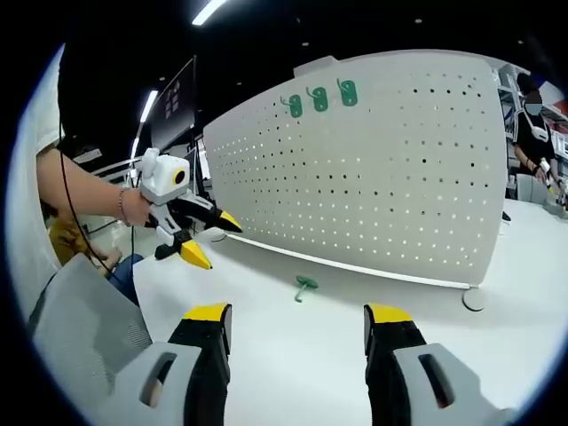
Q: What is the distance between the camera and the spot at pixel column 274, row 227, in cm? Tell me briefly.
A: Roughly 44.3 cm.
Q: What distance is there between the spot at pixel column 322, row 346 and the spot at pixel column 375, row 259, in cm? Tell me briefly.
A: Roughly 18.1 cm.
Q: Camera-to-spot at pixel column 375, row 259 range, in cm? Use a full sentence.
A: The camera is 30.9 cm from the spot at pixel column 375, row 259.
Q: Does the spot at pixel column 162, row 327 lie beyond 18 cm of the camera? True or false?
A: true
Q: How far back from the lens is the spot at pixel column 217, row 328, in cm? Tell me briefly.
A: The depth is 7.4 cm.
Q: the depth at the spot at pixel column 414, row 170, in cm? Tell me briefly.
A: It's 22.3 cm away.
